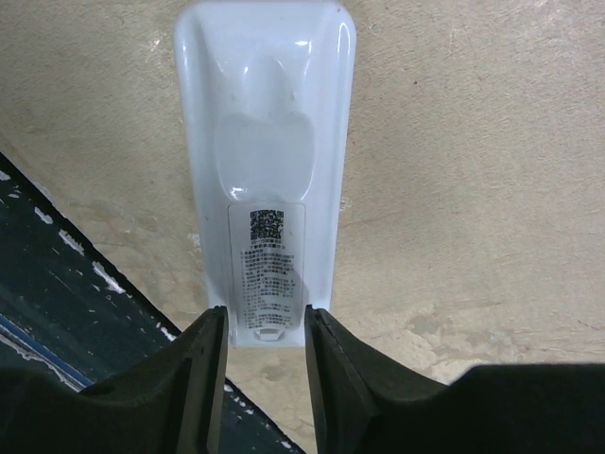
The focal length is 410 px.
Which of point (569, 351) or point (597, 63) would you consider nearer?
point (597, 63)

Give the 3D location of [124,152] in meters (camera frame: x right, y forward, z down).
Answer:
(-0.062, 0.139, -0.026)

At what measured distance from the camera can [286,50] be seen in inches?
4.13

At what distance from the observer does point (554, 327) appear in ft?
0.661

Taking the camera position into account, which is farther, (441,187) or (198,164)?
(441,187)

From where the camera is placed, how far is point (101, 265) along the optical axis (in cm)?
16.6

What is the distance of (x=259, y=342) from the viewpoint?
0.165m

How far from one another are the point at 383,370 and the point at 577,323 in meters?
0.164

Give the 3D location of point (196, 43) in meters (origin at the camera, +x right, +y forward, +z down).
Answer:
(-0.027, 0.104, -0.047)

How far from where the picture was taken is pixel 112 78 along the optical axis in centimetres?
12.4

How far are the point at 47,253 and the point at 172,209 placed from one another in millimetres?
57

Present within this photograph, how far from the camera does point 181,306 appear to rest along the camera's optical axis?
0.184 meters

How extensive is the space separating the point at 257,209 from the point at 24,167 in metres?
0.088

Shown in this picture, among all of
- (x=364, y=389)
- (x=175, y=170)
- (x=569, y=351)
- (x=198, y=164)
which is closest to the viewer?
(x=364, y=389)

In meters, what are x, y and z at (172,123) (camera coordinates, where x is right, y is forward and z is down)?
(-0.043, 0.134, -0.034)

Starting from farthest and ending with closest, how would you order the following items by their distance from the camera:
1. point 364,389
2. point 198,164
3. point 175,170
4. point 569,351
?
point 569,351, point 175,170, point 198,164, point 364,389

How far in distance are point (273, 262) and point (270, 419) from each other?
14.4cm

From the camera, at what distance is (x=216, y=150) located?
0.117 meters

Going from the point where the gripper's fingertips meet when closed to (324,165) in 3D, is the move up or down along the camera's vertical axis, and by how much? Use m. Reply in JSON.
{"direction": "up", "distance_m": 0.047}

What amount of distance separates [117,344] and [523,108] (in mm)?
195

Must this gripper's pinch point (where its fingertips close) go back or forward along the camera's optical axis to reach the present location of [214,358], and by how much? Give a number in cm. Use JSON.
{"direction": "back", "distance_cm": 3.3}

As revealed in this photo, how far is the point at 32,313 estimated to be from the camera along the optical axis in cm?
17.7

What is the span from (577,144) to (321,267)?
0.097m

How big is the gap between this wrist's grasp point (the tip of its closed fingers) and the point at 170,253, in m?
0.049

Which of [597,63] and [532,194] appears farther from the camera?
[532,194]

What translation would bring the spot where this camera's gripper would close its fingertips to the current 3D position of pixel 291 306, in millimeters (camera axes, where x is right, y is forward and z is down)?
(9, 6, 2)

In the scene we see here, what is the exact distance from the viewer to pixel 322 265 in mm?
153
